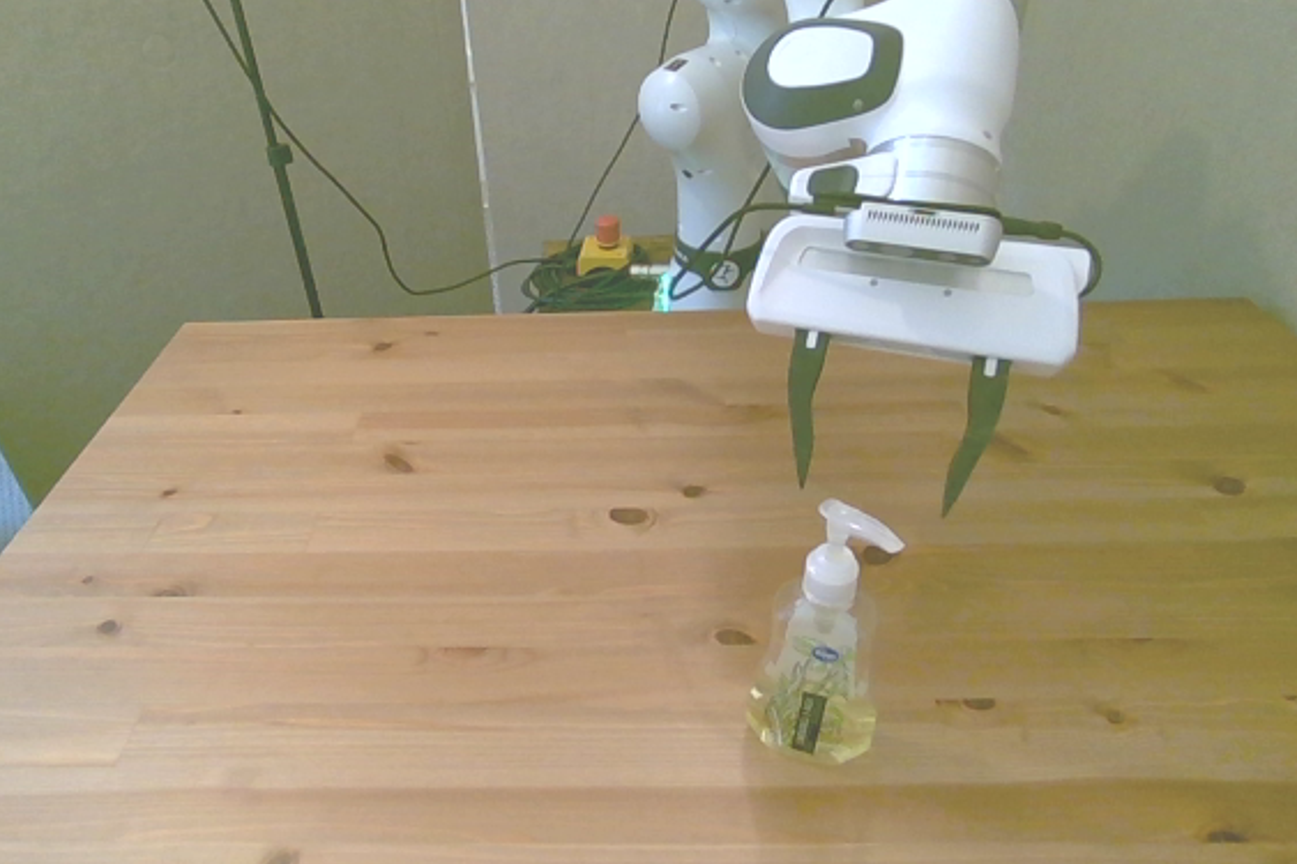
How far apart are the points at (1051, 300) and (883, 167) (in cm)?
12.9
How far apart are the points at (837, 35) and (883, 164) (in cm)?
9.3
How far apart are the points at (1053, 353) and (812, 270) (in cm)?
15.0
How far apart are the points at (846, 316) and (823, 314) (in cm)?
1.4
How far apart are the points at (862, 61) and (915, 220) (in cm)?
10.8
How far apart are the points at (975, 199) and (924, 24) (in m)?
0.122
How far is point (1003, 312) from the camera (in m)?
0.548
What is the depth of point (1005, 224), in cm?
57.0
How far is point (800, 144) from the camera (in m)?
0.617
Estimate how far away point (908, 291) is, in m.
0.566
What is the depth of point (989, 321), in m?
0.548
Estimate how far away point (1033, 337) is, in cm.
54.0
